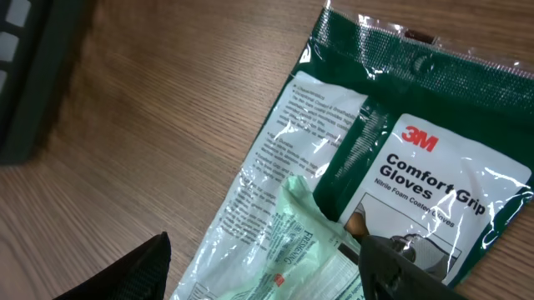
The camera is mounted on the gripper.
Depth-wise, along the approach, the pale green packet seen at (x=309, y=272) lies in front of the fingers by eighteen millimetres.
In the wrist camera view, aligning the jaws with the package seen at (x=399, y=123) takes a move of seventy-two millimetres to the right and twenty-four millimetres up.
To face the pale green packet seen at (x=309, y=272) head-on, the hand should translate twenty-one millimetres to the right and thirty-two millimetres down.
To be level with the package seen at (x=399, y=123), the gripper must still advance sixty-six millimetres.
